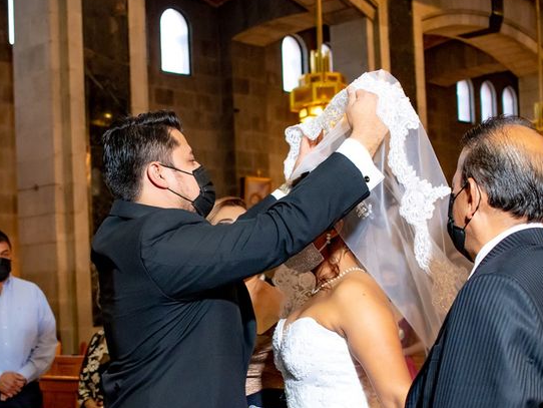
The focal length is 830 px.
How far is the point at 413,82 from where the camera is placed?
1168cm

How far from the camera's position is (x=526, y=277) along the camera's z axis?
155 cm

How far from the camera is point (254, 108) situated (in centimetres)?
1485

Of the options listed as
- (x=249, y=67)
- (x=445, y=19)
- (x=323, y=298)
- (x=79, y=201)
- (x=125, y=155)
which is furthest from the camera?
(x=249, y=67)

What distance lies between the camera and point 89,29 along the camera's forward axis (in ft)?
26.0

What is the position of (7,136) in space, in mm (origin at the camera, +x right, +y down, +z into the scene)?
(-3993, -1015, 12578)

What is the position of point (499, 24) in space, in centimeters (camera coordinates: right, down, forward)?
(373, -293, 1369)

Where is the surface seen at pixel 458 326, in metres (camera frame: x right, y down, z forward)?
(0.35, 0.23, 1.56)

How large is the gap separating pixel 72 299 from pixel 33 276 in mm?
547

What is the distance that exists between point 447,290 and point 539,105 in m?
9.74

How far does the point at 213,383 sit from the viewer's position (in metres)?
2.14

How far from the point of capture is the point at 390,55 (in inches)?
449

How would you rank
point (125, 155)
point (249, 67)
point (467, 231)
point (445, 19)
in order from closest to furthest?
1. point (467, 231)
2. point (125, 155)
3. point (445, 19)
4. point (249, 67)

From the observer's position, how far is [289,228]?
81.0 inches

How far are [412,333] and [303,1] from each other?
29.1 feet

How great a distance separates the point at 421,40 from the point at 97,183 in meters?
6.05

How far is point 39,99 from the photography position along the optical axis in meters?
7.85

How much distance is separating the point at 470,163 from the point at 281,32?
41.3 ft

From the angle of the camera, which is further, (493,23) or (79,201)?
(493,23)

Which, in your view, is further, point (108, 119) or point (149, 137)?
point (108, 119)

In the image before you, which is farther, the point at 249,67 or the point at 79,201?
the point at 249,67

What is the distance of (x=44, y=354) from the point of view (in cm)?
577

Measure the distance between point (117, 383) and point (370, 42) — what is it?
9.65 m
